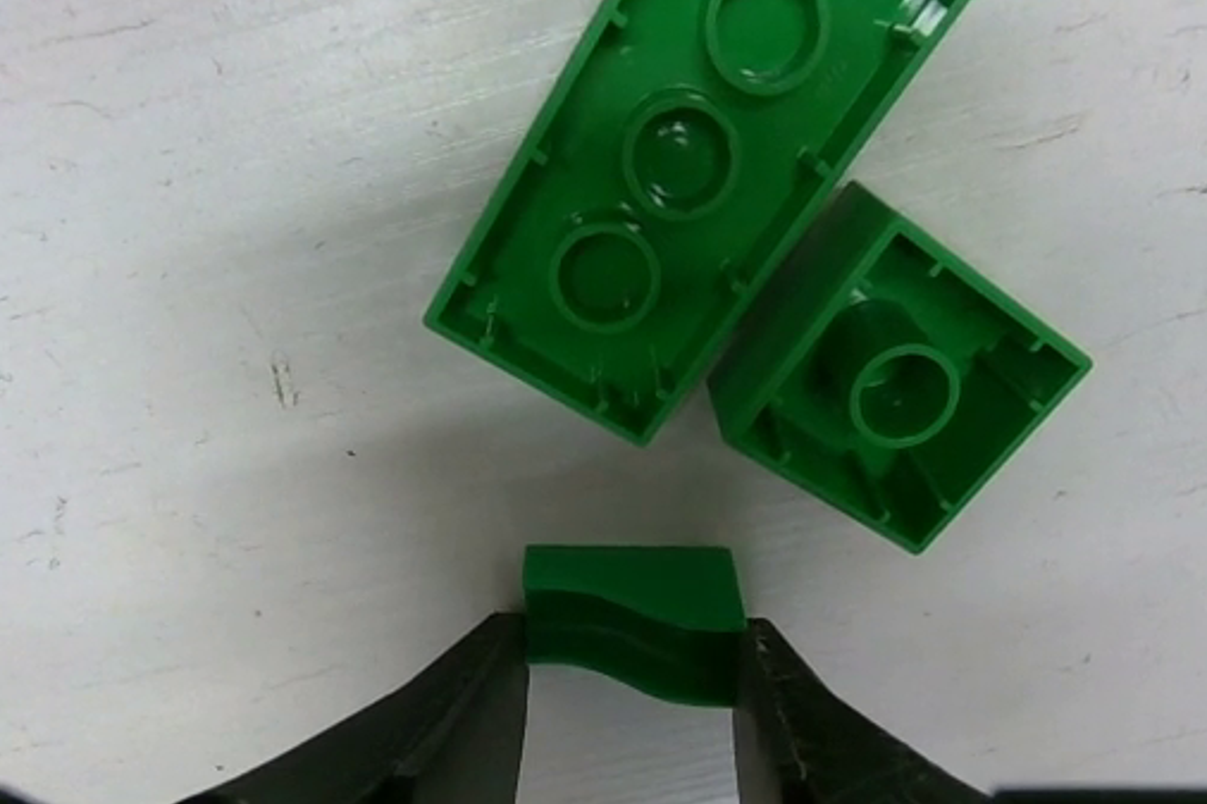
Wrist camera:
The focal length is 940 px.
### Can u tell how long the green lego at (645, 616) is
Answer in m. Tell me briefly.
0.032 m, roughly.

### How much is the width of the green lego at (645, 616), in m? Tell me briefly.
About 0.021 m, judging by the image.

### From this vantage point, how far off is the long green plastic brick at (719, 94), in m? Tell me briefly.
0.104 m or so.

